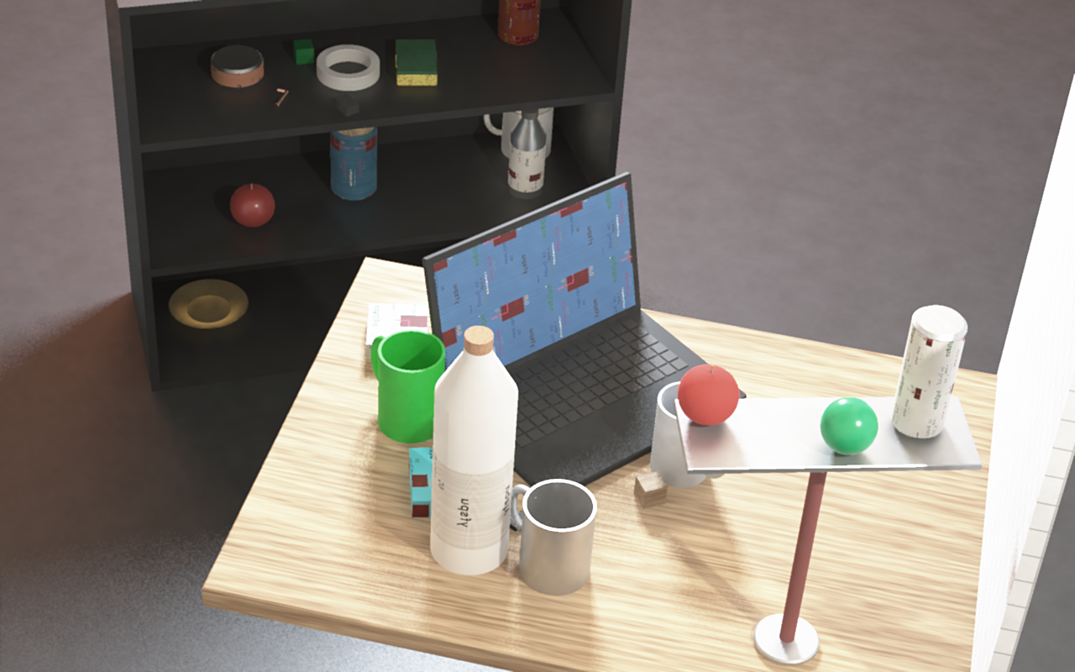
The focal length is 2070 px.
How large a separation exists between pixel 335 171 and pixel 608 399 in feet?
3.844

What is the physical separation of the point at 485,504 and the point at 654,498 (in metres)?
0.247

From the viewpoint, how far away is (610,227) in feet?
8.474

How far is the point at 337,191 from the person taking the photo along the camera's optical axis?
3577 millimetres

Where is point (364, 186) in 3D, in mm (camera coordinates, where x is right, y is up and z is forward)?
(-297, 257, 3565)

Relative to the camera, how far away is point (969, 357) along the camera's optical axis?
12.339ft

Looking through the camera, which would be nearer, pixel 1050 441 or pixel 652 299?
pixel 1050 441

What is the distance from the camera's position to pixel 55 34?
4.434 metres

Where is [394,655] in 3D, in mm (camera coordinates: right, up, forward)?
(-217, -484, 3140)

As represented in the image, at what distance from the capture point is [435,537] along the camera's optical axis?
7.539ft

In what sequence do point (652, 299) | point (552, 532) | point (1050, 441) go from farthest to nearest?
1. point (652, 299)
2. point (552, 532)
3. point (1050, 441)

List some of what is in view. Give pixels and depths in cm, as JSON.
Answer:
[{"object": "bottle", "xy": [473, 459], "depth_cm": 219.2}, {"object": "mug", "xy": [555, 535], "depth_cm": 222.8}]

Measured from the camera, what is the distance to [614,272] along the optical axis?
2615 millimetres

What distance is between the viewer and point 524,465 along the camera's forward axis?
242.8cm

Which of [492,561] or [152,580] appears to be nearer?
[492,561]

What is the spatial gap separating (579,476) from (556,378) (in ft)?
0.576

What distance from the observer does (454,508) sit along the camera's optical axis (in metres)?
2.244

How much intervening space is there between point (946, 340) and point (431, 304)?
0.702m
